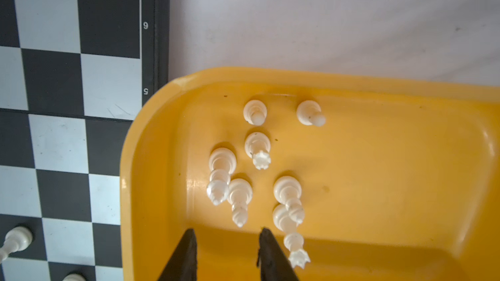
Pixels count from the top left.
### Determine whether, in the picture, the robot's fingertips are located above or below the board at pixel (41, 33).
below

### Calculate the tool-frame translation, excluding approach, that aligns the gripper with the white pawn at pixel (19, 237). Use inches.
6 inches left, 2 inches down

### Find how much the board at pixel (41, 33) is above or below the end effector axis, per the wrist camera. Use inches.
3 inches up

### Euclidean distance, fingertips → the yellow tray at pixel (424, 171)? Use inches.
6 inches

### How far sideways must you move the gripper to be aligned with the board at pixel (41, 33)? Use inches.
4 inches left

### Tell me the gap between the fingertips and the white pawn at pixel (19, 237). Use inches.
6 inches

